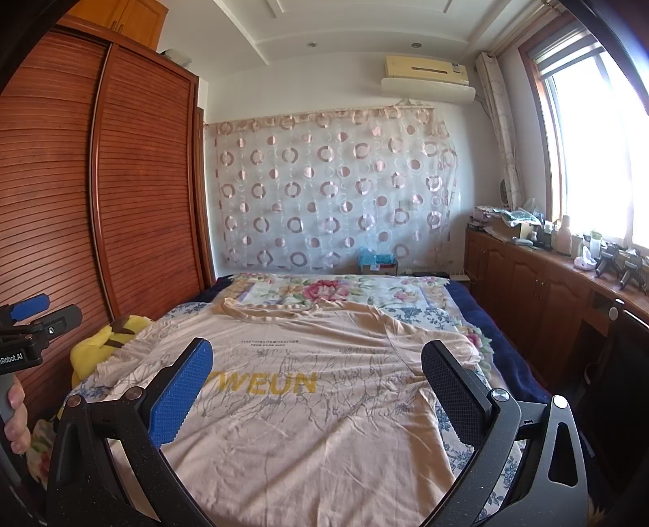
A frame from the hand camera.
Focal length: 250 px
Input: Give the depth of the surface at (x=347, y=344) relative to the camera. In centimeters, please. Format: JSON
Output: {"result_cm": 42.4}
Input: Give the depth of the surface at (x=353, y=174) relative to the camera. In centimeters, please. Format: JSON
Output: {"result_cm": 204.9}
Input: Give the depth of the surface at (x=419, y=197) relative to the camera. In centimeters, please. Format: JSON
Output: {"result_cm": 199.7}
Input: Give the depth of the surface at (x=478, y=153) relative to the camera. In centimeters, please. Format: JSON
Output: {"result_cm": 181.5}
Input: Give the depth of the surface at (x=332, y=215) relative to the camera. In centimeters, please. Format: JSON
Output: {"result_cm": 217.5}
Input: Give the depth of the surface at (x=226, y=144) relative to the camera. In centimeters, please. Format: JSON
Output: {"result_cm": 209.0}
